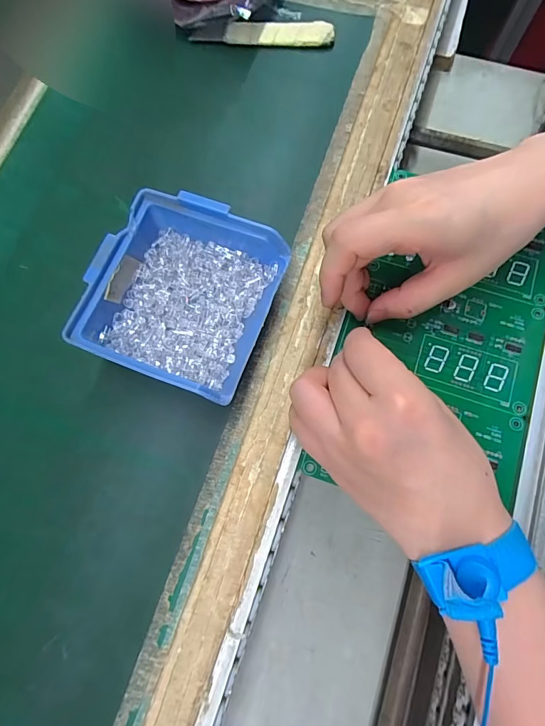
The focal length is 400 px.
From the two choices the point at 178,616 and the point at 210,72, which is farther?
the point at 210,72

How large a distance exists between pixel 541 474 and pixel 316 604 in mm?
198

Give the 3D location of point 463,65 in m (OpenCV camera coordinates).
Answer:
(0.213, -0.333, 0.452)

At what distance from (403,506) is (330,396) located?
6.3cm

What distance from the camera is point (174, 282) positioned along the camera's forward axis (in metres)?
0.254

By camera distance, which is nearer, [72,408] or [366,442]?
[366,442]

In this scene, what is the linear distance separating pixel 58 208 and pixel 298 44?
225 millimetres

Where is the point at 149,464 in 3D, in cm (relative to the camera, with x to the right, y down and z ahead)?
(-7.3, 6.1, 24.0)

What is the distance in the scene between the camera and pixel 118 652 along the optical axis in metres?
0.213

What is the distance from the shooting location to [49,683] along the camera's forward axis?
213 millimetres

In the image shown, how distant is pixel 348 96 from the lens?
30.4 centimetres

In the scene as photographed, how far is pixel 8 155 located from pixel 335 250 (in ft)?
0.879

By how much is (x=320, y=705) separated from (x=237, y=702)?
63 mm

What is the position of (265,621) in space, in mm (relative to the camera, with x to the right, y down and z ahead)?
(-6, 207, 324)

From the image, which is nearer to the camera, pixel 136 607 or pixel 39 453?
pixel 136 607

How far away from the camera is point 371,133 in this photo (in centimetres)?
29.9

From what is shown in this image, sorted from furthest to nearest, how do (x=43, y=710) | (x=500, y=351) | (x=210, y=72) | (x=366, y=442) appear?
1. (x=210, y=72)
2. (x=500, y=351)
3. (x=43, y=710)
4. (x=366, y=442)

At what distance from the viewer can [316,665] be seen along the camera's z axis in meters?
0.313

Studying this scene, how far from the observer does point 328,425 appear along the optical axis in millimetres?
202

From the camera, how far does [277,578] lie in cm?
33.1

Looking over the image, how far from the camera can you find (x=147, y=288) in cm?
25.1

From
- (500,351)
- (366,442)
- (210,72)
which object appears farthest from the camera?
(210,72)

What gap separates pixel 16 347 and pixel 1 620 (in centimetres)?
16.0
